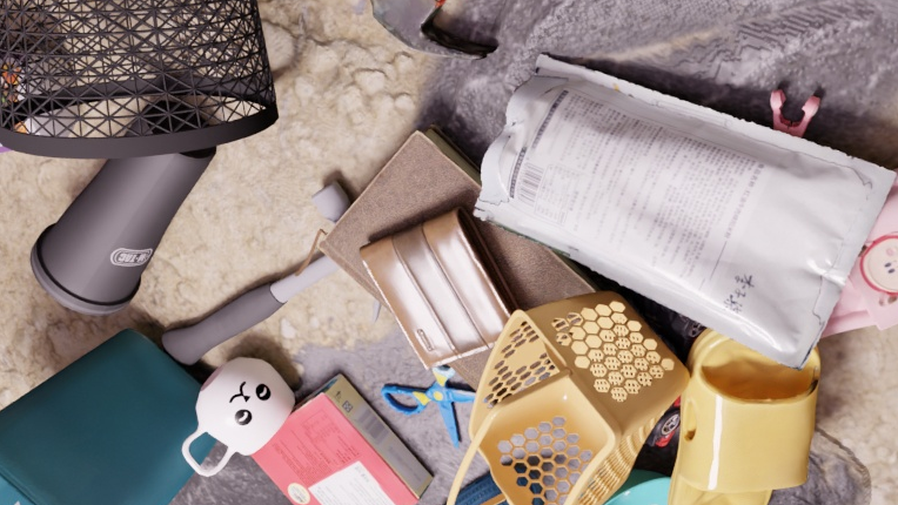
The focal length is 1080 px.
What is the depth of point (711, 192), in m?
0.74
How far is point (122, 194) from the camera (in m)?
0.95
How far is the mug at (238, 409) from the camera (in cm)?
105.5
